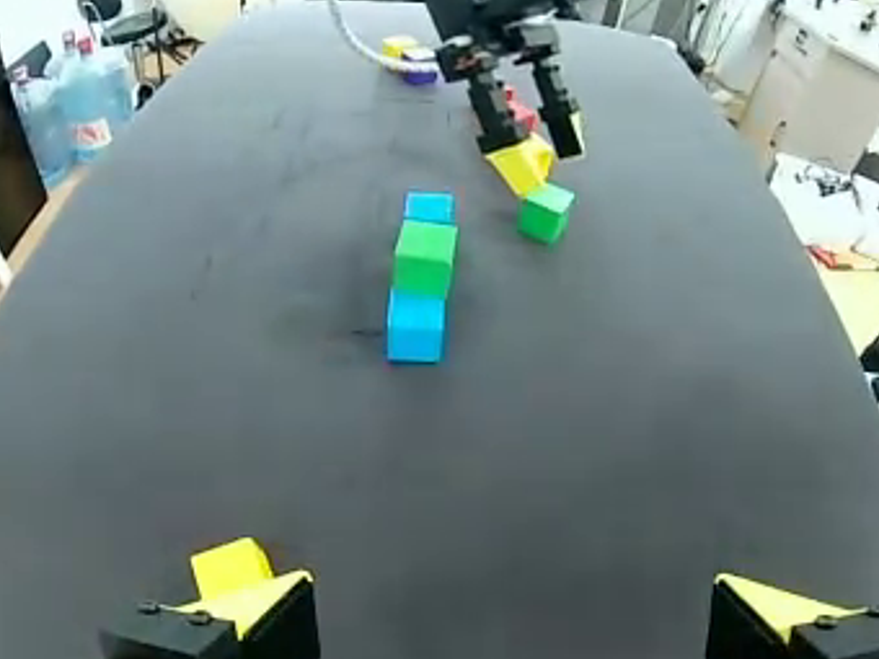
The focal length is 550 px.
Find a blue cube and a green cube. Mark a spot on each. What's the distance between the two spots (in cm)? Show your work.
Blue cube: pixel (414, 313), depth ≈ 29.0 cm
Green cube: pixel (425, 249), depth ≈ 28.0 cm
Offset in the image plane ≈ 3.4 cm
Depth offset = 29.0 - 28.0 = 1.0 cm
Distance = sqrt(offset in the image plane^2 + depth offset^2) = sqrt(3.4^2 + 1.0^2) = 3.5 cm
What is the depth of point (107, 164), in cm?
37.9
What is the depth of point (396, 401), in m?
0.294
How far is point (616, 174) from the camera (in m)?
0.463
